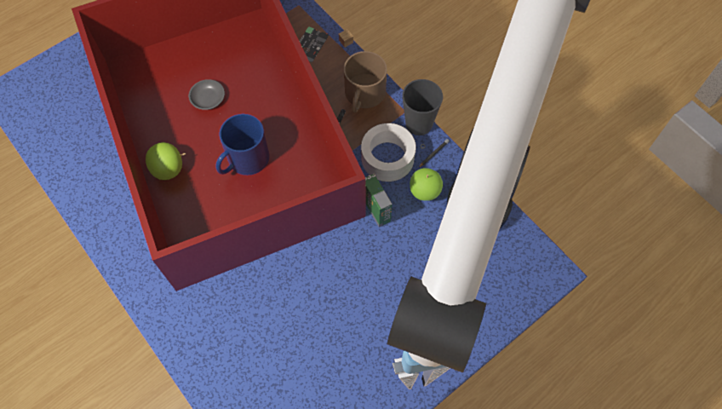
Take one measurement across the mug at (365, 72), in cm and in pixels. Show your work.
Real span ≈ 12.0 cm
Edge pixels: (365, 51), (365, 107)
Apparent span = 107 − 51 = 56 px
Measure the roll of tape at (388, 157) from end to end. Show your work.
Real span ≈ 12.0 cm
Edge pixels: (388, 123), (388, 181)
Apparent span = 181 − 123 = 58 px
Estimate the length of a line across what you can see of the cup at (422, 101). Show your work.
Real span ≈ 11.6 cm
Edge pixels: (422, 79), (422, 135)
Apparent span = 135 − 79 = 56 px
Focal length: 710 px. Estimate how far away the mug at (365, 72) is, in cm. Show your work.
Depth = focal length × real span ÷ apparent span = 710 × 12.0 ÷ 56 = 152.1 cm
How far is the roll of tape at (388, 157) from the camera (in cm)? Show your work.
Depth = focal length × real span ÷ apparent span = 710 × 12.0 ÷ 58 = 146.9 cm
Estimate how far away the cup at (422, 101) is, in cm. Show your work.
Depth = focal length × real span ÷ apparent span = 710 × 11.6 ÷ 56 = 147.1 cm
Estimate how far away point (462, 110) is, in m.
2.566
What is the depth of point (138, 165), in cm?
145.1
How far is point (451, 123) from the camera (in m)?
2.542
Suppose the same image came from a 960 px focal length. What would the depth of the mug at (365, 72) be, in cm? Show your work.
Depth = focal length × real span ÷ apparent span = 960 × 12.0 ÷ 56 = 205.7 cm
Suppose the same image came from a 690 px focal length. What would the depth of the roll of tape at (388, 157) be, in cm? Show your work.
Depth = focal length × real span ÷ apparent span = 690 × 12.0 ÷ 58 = 142.8 cm
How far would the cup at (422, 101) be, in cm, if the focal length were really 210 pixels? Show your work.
Depth = focal length × real span ÷ apparent span = 210 × 11.6 ÷ 56 = 43.5 cm
